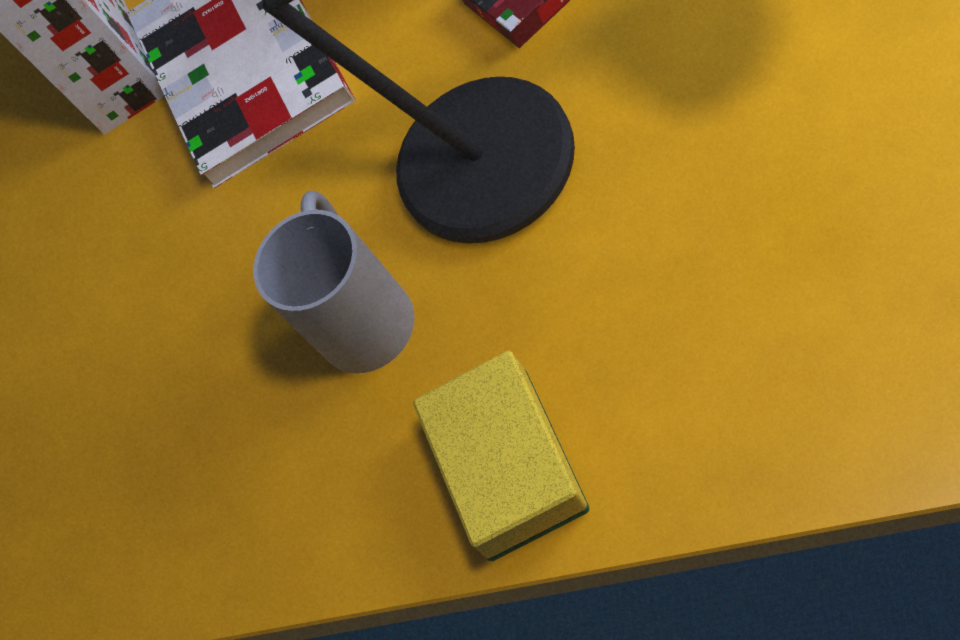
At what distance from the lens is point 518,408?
1010 mm

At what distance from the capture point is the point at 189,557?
1083mm

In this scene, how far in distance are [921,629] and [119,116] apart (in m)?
1.07

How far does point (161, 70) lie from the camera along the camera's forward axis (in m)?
1.25

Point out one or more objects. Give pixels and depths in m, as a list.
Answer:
- book (236, 79): 1.217 m
- sponge (500, 457): 1.000 m

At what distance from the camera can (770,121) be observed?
1.08 meters

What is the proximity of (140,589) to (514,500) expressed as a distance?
10.94 inches

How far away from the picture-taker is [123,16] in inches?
50.12

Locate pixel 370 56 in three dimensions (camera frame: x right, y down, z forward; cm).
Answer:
(-8.2, -19.8, 121.3)

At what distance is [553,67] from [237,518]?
38.7 centimetres

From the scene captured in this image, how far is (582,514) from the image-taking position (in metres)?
1.00

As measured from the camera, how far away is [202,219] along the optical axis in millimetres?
1200

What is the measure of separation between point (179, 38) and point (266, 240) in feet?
0.94

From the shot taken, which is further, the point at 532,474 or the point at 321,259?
the point at 321,259

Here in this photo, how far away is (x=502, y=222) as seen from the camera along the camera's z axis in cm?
109.3

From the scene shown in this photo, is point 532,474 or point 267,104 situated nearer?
point 532,474

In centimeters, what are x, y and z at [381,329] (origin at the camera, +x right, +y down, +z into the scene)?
(-6.5, 0.6, 106.5)

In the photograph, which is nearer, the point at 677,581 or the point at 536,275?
the point at 536,275
